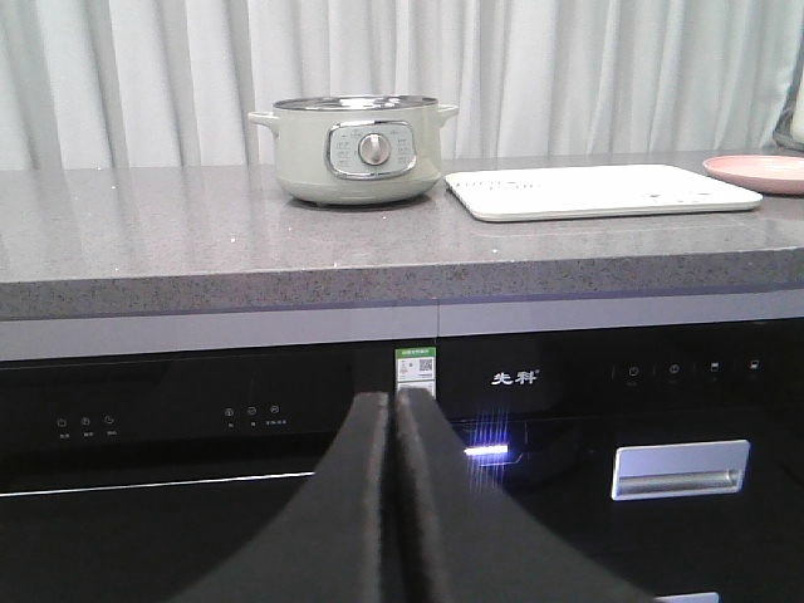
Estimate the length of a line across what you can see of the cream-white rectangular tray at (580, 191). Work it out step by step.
Actual span ~ 38.9 cm
Endpoints: (457, 197), (737, 185)
Apparent span = sqrt((737 - 457)**2 + (197 - 185)**2) = 280 px
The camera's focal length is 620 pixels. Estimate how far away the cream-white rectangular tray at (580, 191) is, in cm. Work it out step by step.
Distance = focal length * actual span / apparent span = 620 * 38.9 / 280 = 86.1 cm
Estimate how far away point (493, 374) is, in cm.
69.5
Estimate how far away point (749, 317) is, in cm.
69.0
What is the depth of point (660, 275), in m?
0.65
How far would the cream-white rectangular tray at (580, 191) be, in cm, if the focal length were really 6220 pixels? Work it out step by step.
Distance = focal length * actual span / apparent span = 6220 * 38.9 / 280 = 864.1 cm
